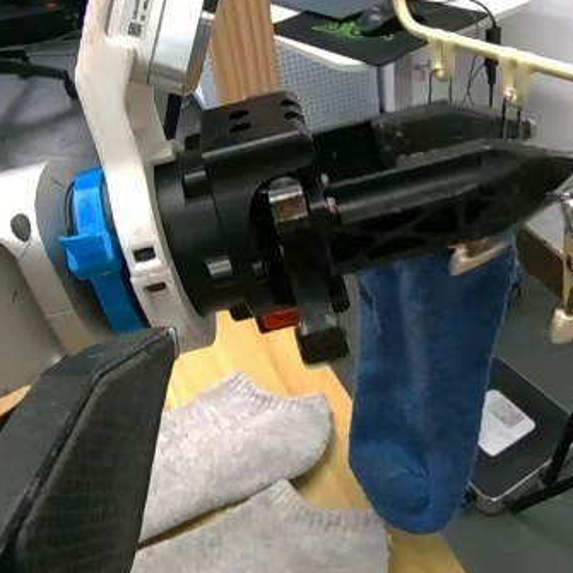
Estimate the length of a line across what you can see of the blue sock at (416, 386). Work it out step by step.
Real span ≈ 5.1 cm
Edge pixels: (356, 384), (484, 390)
Span in the image = √((484 - 356)² + (390 - 384)²) = 128 px
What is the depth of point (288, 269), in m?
0.17
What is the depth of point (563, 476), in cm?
104.8
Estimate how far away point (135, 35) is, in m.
0.15
